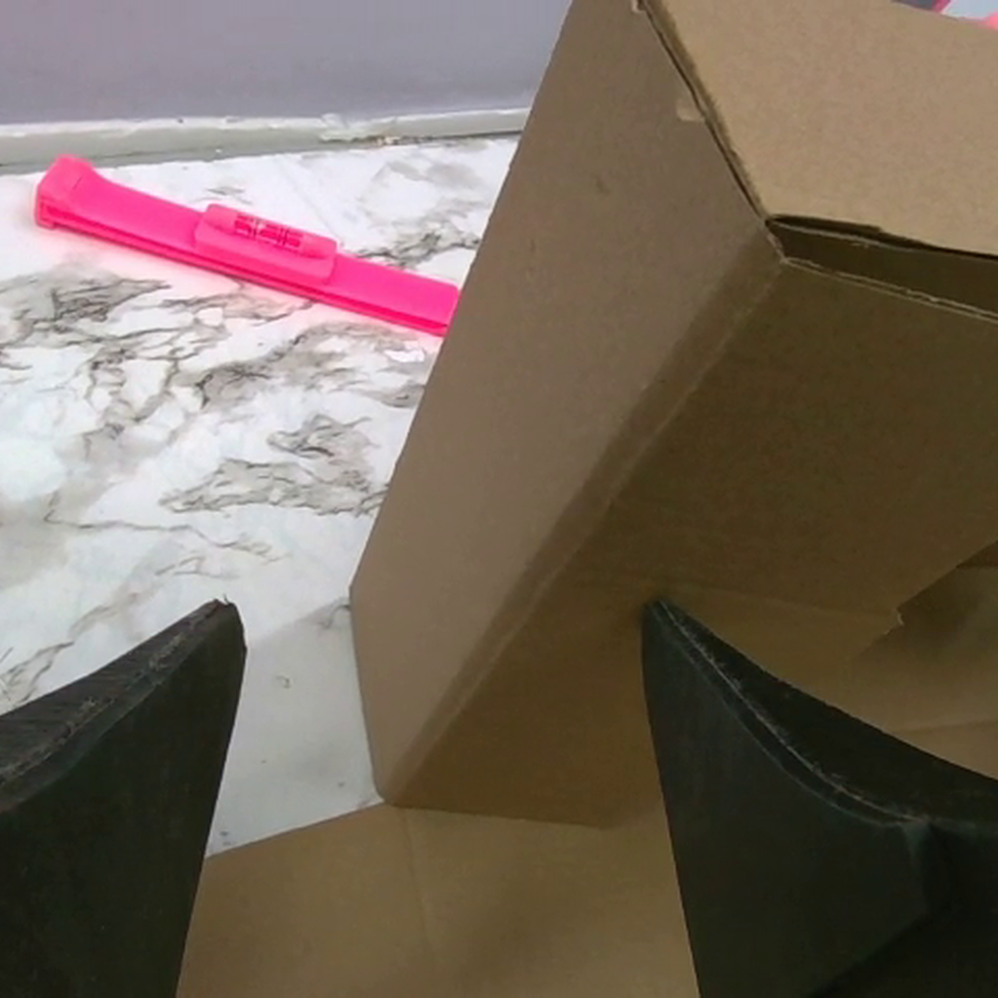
### camera to the box @ (851, 348) distance pls
In centimetres, please. Leave out the unit.
10.3

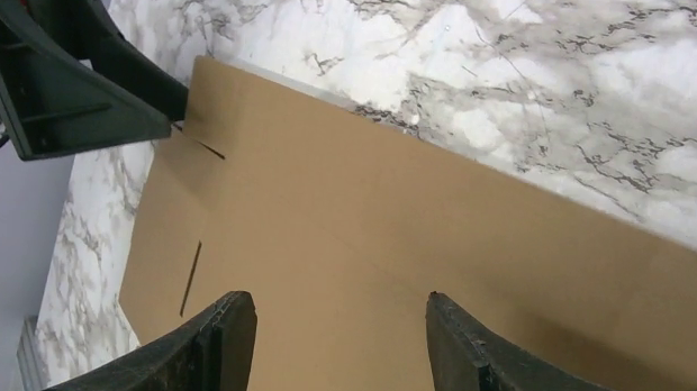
### camera to the box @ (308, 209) distance pls
In centimetres, please. Leave out the unit.
25.8

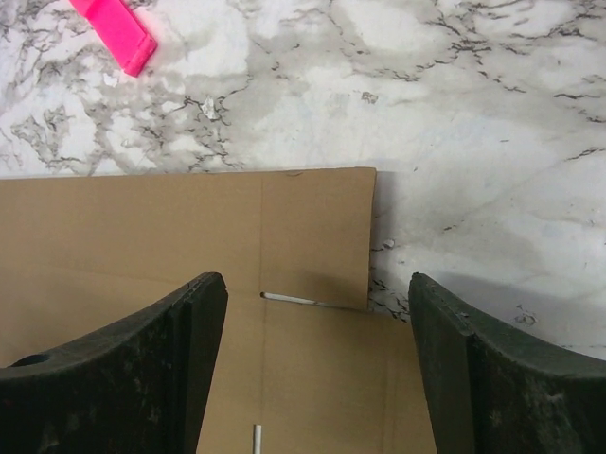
### camera to the pink marker distance pls
In centimetres, please. Leave out the unit.
23.7

